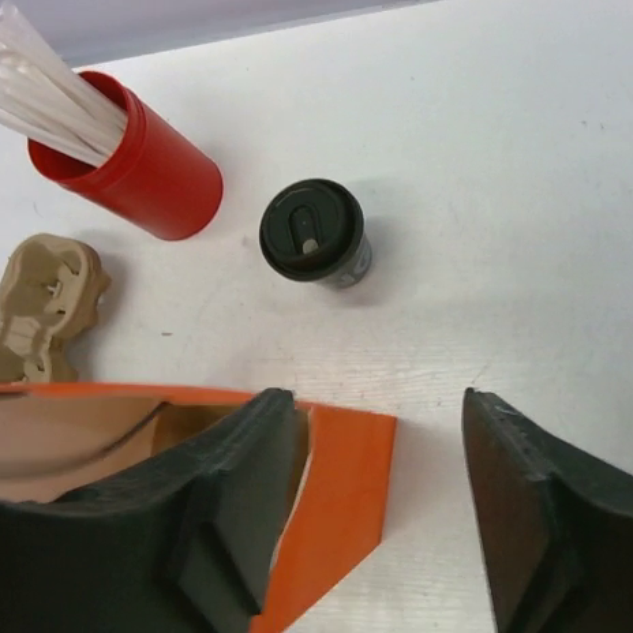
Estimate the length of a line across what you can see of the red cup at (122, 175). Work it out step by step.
Physical size ≈ 9.7 cm
Edges: (100, 205), (164, 122)
Apparent size = √((164 - 100)² + (205 - 122)²) = 105 px
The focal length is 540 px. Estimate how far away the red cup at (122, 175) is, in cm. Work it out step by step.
Distance = focal length · physical size / apparent size = 540 · 9.7 / 105 = 49.9 cm
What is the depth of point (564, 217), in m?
0.49
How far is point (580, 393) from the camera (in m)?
0.46
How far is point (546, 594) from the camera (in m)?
0.07
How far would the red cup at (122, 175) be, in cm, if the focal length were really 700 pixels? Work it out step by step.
Distance = focal length · physical size / apparent size = 700 · 9.7 / 105 = 64.7 cm
